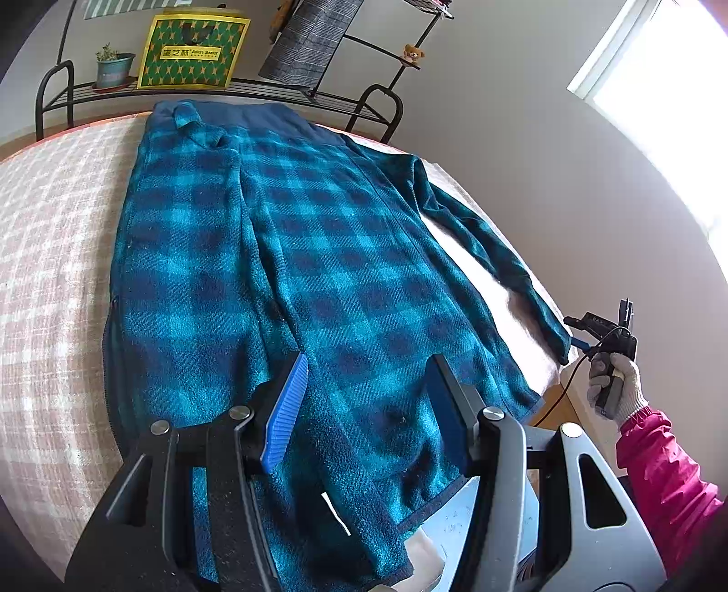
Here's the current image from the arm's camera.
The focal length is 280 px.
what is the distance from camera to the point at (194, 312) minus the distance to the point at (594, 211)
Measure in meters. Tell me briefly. Looks like -0.624 metres.
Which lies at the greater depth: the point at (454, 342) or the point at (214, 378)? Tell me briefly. Looks like the point at (454, 342).
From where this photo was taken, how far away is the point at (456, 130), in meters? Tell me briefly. About 1.231 metres from the camera.
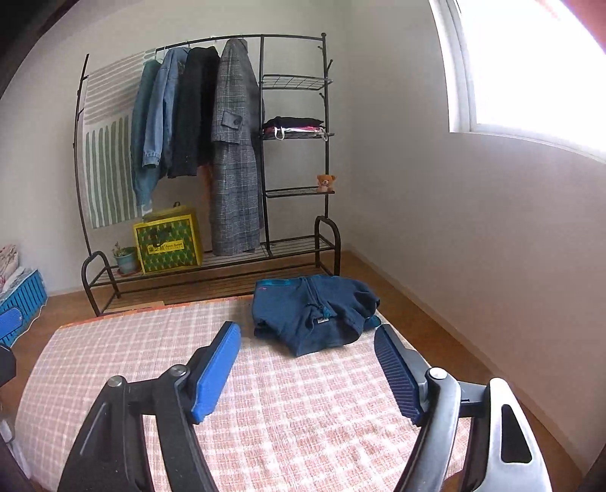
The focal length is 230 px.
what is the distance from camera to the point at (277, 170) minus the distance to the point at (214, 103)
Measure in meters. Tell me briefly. Looks like 0.789 metres.
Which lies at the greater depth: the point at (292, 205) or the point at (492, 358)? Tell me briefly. Looks like the point at (292, 205).
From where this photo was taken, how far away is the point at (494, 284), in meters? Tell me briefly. About 0.747 metres from the camera.
